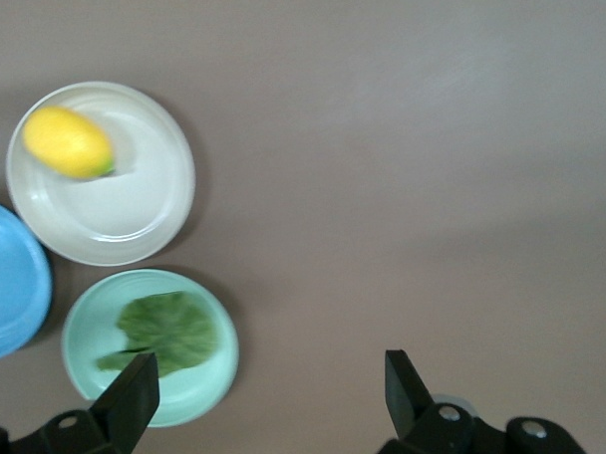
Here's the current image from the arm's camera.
**Question:** fingertips to the lemon @ (69,141), forward component along the gripper's axis only? Answer in centimeters. Return JSON.
**Answer:** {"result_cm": 21.8}

**Question:** In order to align with the lettuce @ (166,335), should the arm translate left or right? Return JSON.
**Answer:** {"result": "left"}

**Question:** Which horizontal and vertical shift centers the end effector on the lemon @ (69,141)? Answer in centimeters. Return JSON. Use signs: + is right and down.
**Answer:** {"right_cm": -20.7, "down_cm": -10.7}

**Question:** In the direction the gripper is pointing, how far off is the lettuce @ (166,335)? Answer in centimeters. Return JSON.
**Answer:** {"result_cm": 27.9}

